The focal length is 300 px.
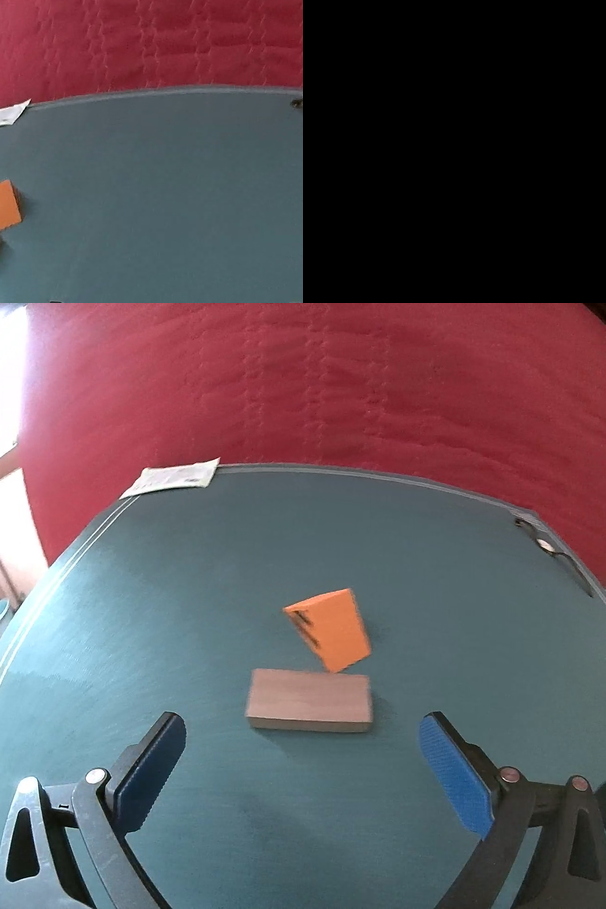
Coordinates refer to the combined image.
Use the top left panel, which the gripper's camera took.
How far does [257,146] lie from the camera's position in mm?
317

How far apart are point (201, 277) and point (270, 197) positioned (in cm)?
10.3

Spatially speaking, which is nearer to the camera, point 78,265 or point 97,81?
point 78,265

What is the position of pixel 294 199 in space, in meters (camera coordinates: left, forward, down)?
(-0.117, 0.227, 0.035)

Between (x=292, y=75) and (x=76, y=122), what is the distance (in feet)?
1.285

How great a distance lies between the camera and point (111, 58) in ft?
1.873

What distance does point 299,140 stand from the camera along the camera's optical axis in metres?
0.321

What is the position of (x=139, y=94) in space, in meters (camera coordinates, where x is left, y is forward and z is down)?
(0.022, 0.541, -0.104)

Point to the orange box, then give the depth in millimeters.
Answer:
[3, 205], 247 millimeters

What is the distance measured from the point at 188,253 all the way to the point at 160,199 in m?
0.067

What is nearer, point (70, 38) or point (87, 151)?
point (87, 151)

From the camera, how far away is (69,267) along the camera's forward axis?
190mm

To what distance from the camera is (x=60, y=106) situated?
0.552 meters

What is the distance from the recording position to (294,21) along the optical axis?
47.8cm

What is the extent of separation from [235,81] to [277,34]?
0.122 meters

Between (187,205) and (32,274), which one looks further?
(187,205)

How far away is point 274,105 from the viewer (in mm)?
429

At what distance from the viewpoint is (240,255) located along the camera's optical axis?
0.181m
